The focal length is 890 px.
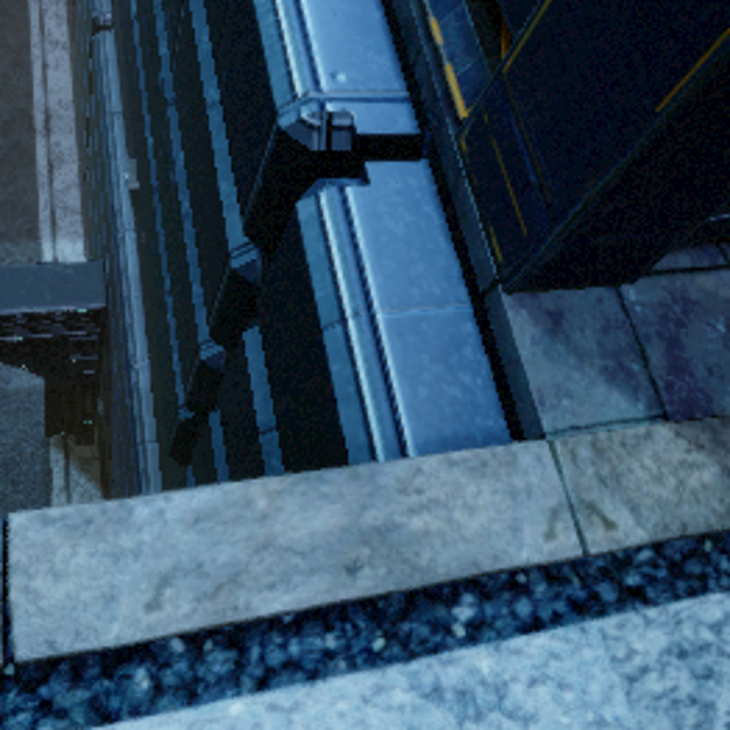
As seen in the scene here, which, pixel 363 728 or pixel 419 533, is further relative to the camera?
pixel 419 533

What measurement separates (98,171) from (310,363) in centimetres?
853

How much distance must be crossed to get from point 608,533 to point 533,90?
1.07 m

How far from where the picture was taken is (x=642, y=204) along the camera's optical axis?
205 centimetres

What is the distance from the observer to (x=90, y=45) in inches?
407

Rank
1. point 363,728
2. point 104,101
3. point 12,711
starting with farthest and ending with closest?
point 104,101 → point 363,728 → point 12,711

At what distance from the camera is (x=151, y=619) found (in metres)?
1.83

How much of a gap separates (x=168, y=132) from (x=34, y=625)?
3636 millimetres

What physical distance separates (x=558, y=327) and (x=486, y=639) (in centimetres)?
81

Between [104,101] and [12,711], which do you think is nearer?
[12,711]

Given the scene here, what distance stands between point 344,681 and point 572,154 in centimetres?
124

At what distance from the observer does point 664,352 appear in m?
2.47

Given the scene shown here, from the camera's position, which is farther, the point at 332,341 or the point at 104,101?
the point at 104,101

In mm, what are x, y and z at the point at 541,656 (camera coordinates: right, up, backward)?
(383, -615, -2094)

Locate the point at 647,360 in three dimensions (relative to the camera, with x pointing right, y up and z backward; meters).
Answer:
(0.76, 0.03, -2.45)

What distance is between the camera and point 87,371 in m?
11.2

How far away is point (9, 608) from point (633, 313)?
5.59 feet

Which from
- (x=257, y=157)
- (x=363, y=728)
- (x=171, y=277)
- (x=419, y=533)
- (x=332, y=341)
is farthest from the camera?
(x=171, y=277)

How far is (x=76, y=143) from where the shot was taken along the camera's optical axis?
52.0 ft

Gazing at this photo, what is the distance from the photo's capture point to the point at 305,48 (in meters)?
2.75

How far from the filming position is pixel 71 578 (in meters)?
1.82

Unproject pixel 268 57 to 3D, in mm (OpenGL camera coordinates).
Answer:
(-317, 1018, -2791)

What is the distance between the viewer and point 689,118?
1.72 meters
